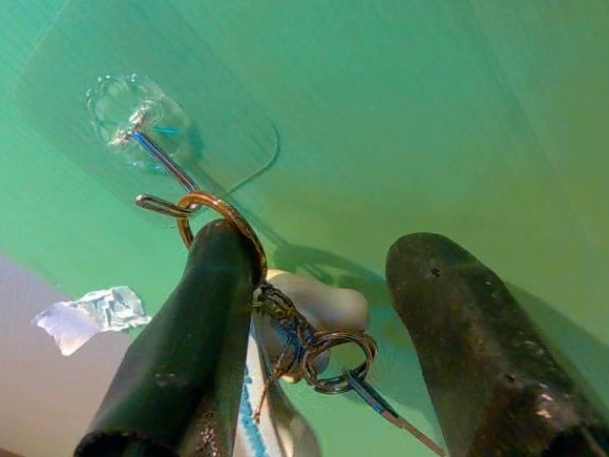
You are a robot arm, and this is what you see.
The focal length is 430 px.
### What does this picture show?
Two dark gripper fingers are near a metal ring hanging from a hook on a green surface, with more rings and a pale object below.

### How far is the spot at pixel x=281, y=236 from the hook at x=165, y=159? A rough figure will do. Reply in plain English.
It comes to 4cm.

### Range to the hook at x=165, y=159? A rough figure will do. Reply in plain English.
I'd estimate 11cm.

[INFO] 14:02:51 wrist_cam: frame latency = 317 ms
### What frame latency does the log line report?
The log line reports a frame latency of 317 ms.

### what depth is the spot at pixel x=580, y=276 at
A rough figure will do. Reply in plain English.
Its depth is about 12cm.

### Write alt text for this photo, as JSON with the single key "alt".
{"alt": "Dark gripper fingers beside metal rings hanging from a hook on a green surface"}

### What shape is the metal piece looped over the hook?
A round ring

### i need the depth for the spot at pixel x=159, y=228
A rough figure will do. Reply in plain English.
13cm, roughly.

